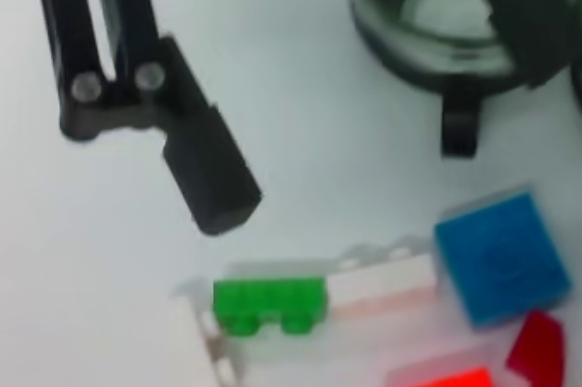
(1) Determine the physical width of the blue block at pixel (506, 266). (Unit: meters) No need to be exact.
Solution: 0.03
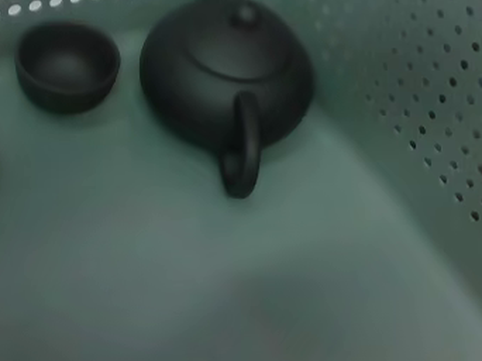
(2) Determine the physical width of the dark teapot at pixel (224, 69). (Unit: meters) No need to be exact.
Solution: 0.08
